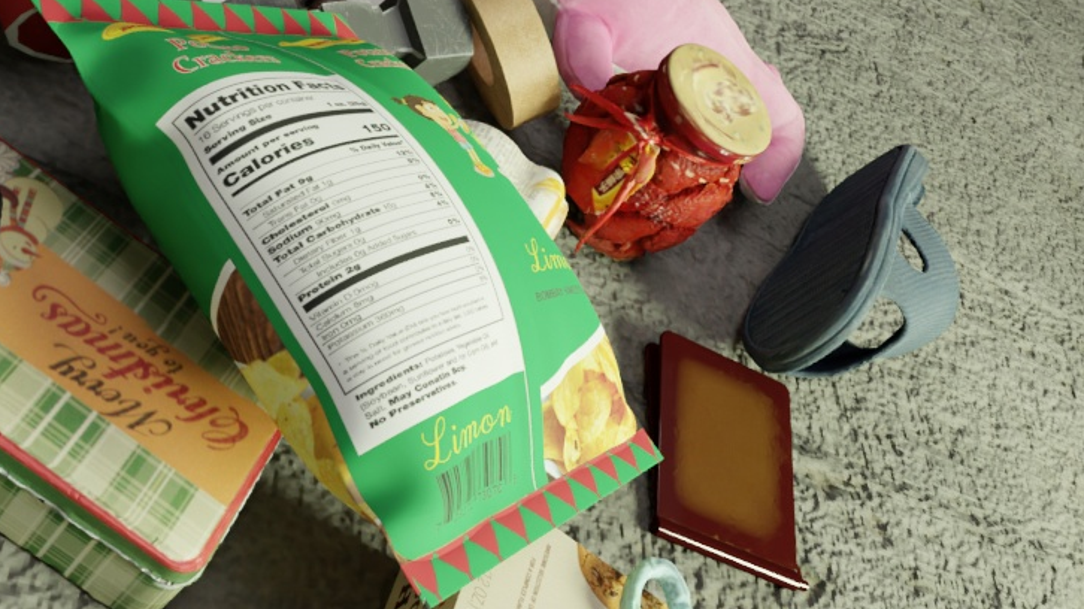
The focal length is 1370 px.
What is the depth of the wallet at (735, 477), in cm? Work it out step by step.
Edges: (663, 333), (804, 589)
Actual span ≈ 14.7 cm
Span in pixels = √((804 − 663)² + (589 − 333)²) = 292 px
Depth = focal length × actual span / span in pixels = 1370 × 14.7 / 292 = 69.0 cm
